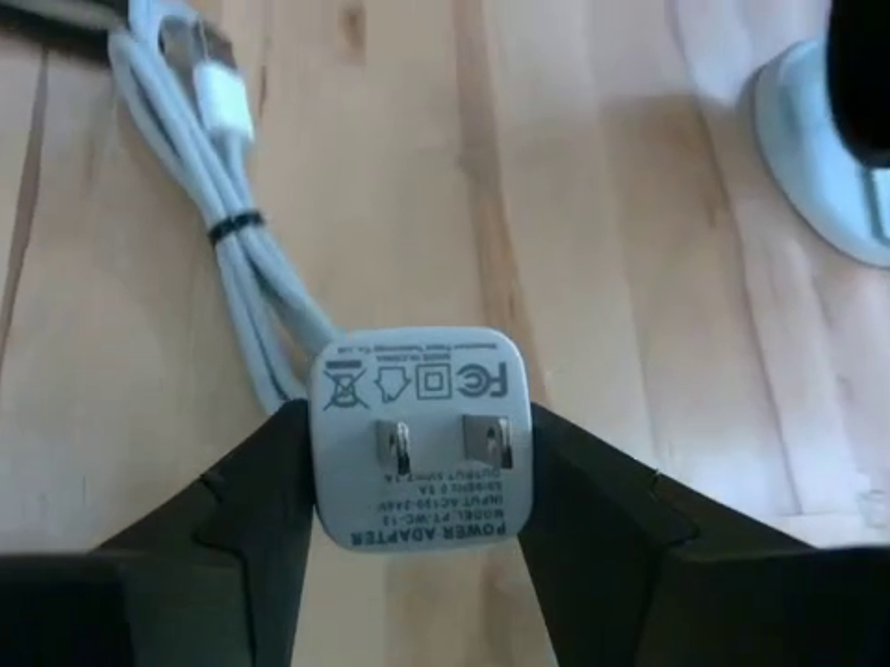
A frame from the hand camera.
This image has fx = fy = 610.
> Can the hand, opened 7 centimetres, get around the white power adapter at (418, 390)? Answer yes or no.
Yes
